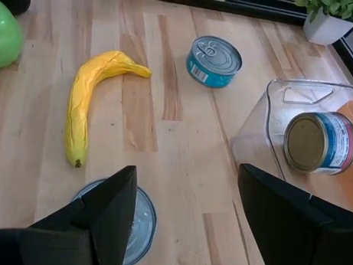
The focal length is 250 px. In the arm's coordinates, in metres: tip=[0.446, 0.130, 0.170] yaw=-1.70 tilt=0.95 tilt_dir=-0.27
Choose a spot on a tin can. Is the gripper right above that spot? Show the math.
Tin can: at (143, 228)
Where the gripper would land: (149, 240)
Offset right in the picture ≈ -0.006 m
Offset up in the picture ≈ 0.010 m
Picture right, in the arm's axes = (cos(yaw), sin(yaw)) = (cos(-1.70), sin(-1.70)) = (-0.129, -0.992)
Picture up, in the arm's axes = (-sin(yaw), cos(yaw)) = (0.992, -0.129)
Move = offset right × picture right + offset up × picture up = -0.006 × (-0.129, -0.992) + 0.010 × (0.992, -0.129) = (0.011, 0.005) m
Target = tip + move = (0.446, 0.130) + (0.011, 0.005) = (0.457, 0.135) m
Distance to move = √(0.011² + 0.005²) = 0.012 m
Lined up (within 0.02 m)? 0.012 < 0.02, so yes
